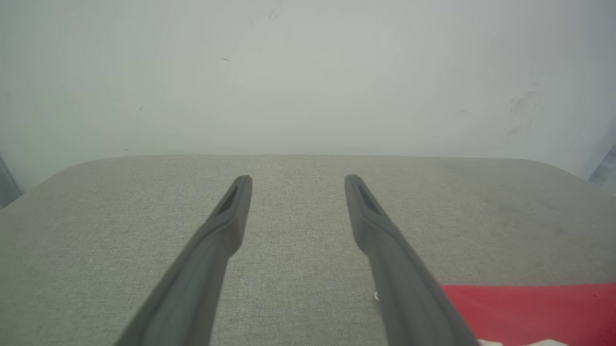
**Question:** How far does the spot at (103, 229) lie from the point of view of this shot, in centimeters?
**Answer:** 26.7 centimeters

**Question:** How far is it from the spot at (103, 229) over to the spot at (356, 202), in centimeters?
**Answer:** 31.8 centimeters

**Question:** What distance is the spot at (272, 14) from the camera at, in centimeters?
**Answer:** 49.9 centimeters

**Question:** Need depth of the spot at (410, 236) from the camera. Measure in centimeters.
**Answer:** 28.7 centimeters

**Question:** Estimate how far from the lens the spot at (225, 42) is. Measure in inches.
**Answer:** 20.2 inches

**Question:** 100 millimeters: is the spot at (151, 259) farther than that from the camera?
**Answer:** yes

